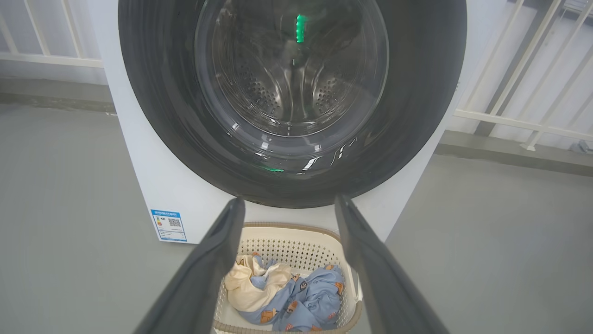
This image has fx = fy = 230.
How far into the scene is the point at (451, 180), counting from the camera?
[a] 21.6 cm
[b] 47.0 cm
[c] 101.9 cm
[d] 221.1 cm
[c] 101.9 cm
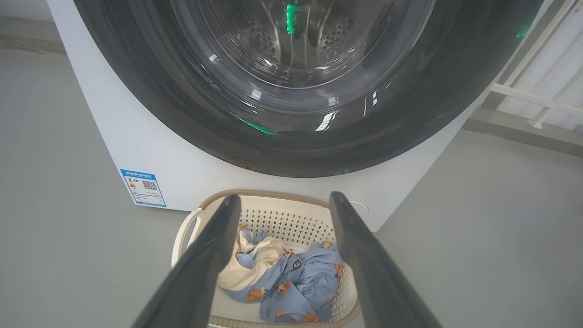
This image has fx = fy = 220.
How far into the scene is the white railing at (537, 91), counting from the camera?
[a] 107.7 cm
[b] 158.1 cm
[a] 107.7 cm
